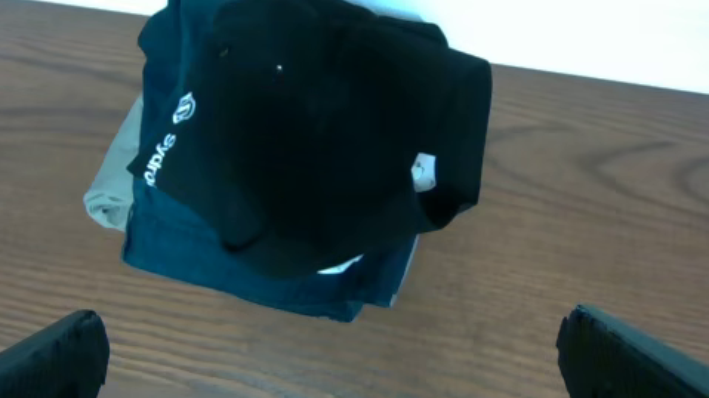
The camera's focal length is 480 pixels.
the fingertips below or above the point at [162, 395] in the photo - above
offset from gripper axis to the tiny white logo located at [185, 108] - left 10.4 centimeters and down 4.1 centimeters
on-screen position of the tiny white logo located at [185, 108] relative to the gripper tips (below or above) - above
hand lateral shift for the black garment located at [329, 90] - left 0.4 centimeters
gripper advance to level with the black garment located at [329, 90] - 26.7 centimeters
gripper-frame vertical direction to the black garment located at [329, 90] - down
